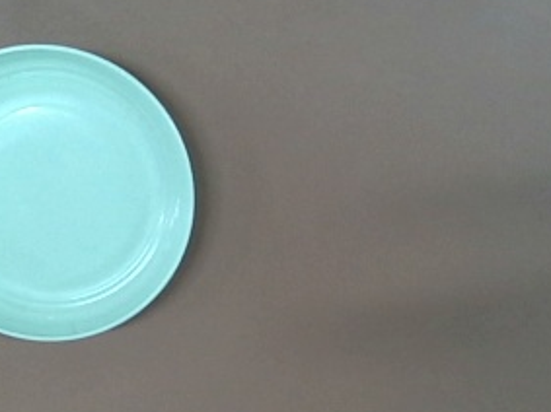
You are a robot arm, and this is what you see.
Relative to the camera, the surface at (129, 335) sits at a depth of 21.0 inches.
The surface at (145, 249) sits 20.2 inches from the camera.
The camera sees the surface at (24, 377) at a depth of 20.9 inches.
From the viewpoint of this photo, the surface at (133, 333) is 21.0 inches away.
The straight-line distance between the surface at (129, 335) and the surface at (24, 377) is 3.4 inches.
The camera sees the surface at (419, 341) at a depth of 21.9 inches.
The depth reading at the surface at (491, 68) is 20.8 inches.
